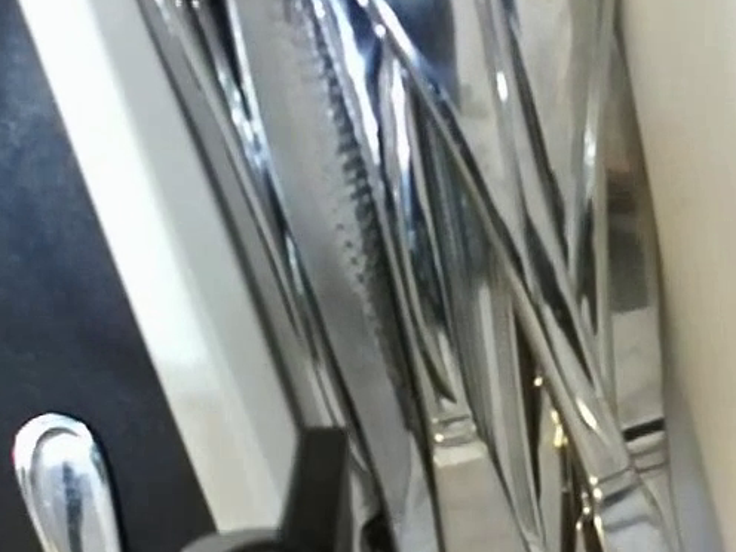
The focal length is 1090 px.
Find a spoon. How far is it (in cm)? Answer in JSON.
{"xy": [63, 481], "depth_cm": 21.9}
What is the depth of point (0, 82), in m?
0.195
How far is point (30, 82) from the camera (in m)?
0.195
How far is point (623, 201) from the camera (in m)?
0.201
